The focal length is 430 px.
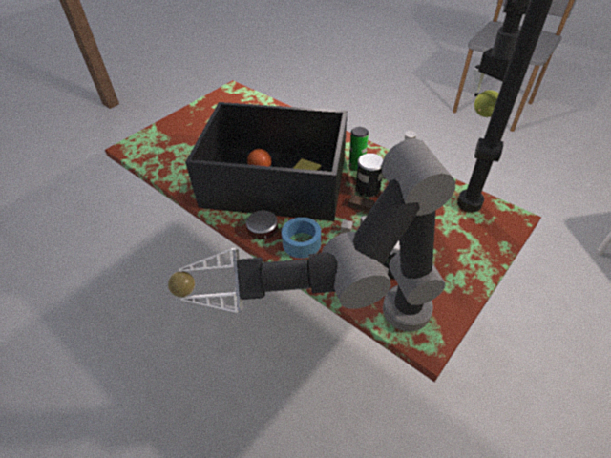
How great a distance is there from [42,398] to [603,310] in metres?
2.275

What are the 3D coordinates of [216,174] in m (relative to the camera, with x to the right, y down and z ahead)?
(-0.238, -0.146, 1.142)

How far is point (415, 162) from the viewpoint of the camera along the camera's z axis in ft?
2.115

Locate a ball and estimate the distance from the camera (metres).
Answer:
(181, 283), 0.682 metres

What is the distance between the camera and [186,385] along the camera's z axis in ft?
5.348

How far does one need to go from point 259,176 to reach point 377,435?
1.007 meters

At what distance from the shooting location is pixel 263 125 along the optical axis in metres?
1.352

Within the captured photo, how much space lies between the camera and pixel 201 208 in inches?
49.28

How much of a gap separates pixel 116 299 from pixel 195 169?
104.8cm

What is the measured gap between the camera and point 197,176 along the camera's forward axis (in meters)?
1.161

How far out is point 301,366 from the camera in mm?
1668

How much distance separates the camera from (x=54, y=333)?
179.3 cm

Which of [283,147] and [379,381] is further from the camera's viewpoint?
[379,381]

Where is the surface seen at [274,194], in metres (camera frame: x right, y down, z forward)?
(-0.084, -0.095, 1.162)

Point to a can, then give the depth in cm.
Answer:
(368, 175), 120.1 cm

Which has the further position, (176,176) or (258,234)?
(176,176)

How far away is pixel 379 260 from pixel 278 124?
0.806 metres

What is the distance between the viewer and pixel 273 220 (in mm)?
1162

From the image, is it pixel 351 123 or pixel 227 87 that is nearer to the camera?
pixel 227 87

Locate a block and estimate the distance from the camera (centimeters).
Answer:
[361, 203], 122.1 centimeters
